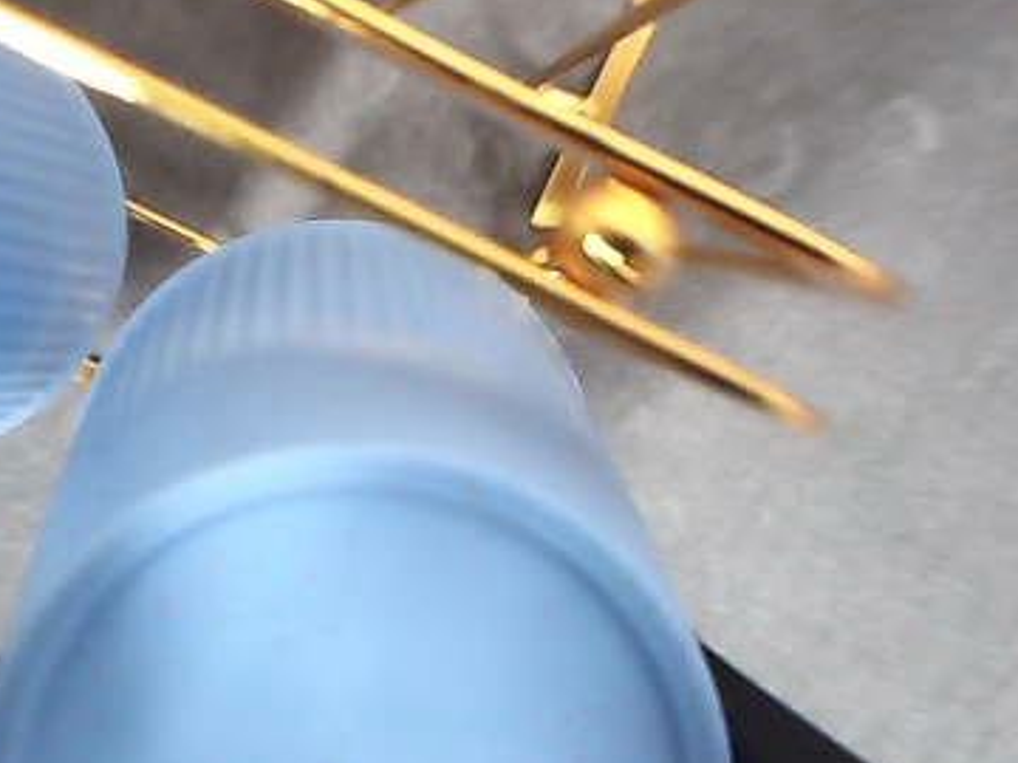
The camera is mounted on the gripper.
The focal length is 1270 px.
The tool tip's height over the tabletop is 152 mm.
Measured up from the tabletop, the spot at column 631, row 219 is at 45 mm.
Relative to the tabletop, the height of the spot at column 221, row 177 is 0 mm.
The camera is 268 mm above the tabletop.
